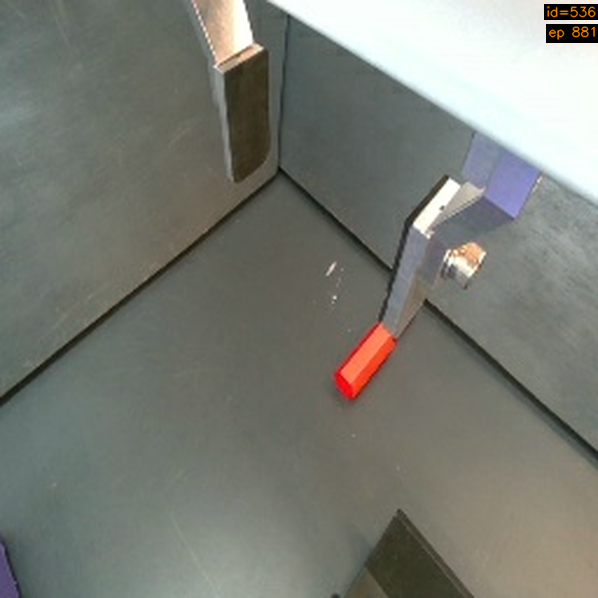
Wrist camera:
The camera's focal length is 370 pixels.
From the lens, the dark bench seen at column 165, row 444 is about 29.2 centimeters away.
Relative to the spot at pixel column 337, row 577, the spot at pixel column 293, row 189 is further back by 18.0 centimeters.
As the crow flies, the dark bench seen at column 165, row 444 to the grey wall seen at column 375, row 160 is 28.4 centimeters.
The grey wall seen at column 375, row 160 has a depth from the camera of 37.6 centimeters.
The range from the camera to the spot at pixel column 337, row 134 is 39.8 centimeters.
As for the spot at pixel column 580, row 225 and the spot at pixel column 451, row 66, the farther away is the spot at pixel column 580, row 225.
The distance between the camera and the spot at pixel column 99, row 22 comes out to 32.5 centimeters.
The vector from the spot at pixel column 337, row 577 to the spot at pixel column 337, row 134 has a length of 31.7 centimeters.
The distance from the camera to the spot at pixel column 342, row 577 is 25.0 centimeters.
